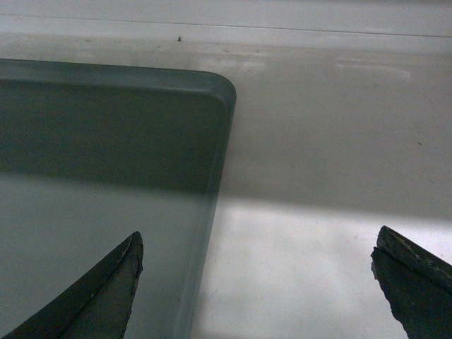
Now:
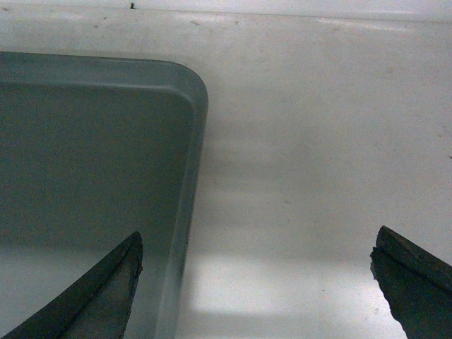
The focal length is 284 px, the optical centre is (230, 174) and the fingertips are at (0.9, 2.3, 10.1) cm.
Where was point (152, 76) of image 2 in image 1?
[195, 82]
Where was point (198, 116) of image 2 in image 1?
[228, 109]
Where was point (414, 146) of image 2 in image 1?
[392, 135]
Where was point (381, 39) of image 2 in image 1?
[369, 64]
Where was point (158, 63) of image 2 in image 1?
[199, 73]
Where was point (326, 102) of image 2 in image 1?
[325, 105]
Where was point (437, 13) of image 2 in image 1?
[414, 48]
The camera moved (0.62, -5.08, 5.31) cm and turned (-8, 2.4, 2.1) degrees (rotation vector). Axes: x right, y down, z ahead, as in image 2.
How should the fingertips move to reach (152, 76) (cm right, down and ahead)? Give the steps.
In image 1: (195, 82)
Lens distortion: small
With the camera's turn undone = (195, 82) rotated by (8, -2.4, -2.1) degrees = (176, 37)
Disparity in y = 37 − 76 = -39 px
Pixels from centre = 37 − 174 = -137 px
Depth = (focal length × move down − pixels from centre × move ahead) ÷ disparity = (284 × (-5.08) − (-137) × 5.31) ÷ (-39) = (-1442.72 − (-727.47)) ÷ (-39) = -715.25 ÷ (-39) = 18.3 cm
Right of the camera = (x − centre x) × depth ÷ focal length = (152 − 230) × 18.3 ÷ 284 = -5.0 cm
Down from the camera = (y − centre y) × depth ÷ focal length = (76 − 174) × 18.3 ÷ 284 = -6.3 cm
From the fingertips = (right, down, depth) − fingertips = (-5.0, -6.3, 18.3) − (0.9, 2.3, 10.1) = (-5.9, -8.6, 8.2) cm
Between the fingers? no
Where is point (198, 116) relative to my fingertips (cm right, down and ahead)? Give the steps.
In image 1: (228, 109)
Lens distortion: small
With the camera's turn undone = (228, 109) rotated by (8, -2.4, -2.1) degrees = (212, 66)
Disparity in y = 66 − 116 = -50 px
Pixels from centre = 66 − 174 = -108 px
Depth = (focal length × move down − pixels from centre × move ahead) ÷ disparity = (284 × (-5.08) − (-108) × 5.31) ÷ (-50) = (-1442.72 − (-573.48)) ÷ (-50) = -869.24 ÷ (-50) = 17.4 cm
Right of the camera = (x − centre x) × depth ÷ focal length = (198 − 230) × 17.4 ÷ 284 = -2.0 cm
Down from the camera = (y − centre y) × depth ÷ focal length = (116 − 174) × 17.4 ÷ 284 = -3.6 cm
From the fingertips = (right, down, depth) − fingertips = (-2.0, -3.6, 17.4) − (0.9, 2.3, 10.1) = (-2.9, -5.9, 7.3) cm
Between the fingers? no
